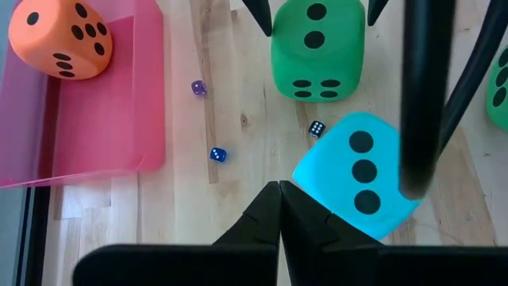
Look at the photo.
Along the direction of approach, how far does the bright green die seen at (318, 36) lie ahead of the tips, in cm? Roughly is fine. 13 centimetres
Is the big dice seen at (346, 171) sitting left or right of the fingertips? Right
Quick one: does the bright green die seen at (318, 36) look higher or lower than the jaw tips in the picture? Higher
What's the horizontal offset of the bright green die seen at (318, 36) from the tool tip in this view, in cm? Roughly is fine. Right by 4 centimetres
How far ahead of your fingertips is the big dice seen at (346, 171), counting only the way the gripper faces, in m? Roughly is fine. 0.07 metres
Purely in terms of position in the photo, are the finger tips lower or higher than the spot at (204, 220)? Higher
